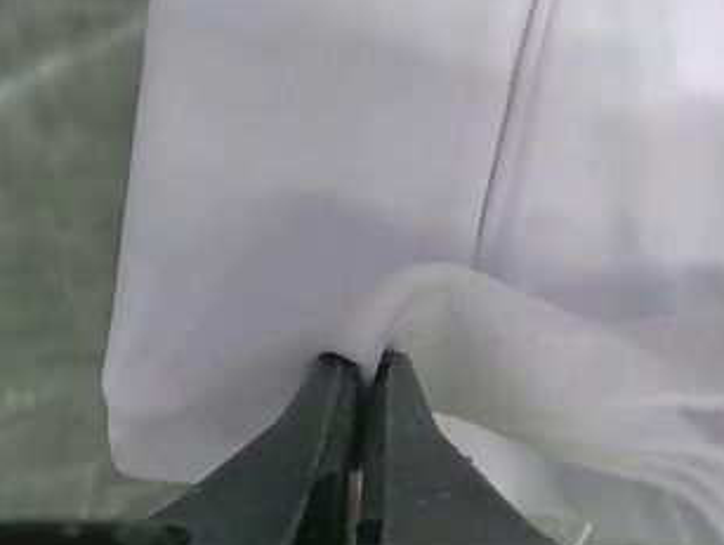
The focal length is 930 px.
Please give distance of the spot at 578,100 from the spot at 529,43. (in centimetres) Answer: 2.6 cm
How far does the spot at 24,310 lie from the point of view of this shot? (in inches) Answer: 8.6 in
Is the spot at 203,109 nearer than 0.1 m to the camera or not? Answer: no
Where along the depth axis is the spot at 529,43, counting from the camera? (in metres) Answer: 0.254 m
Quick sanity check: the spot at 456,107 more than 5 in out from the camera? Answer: yes
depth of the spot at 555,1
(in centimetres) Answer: 25.5 cm
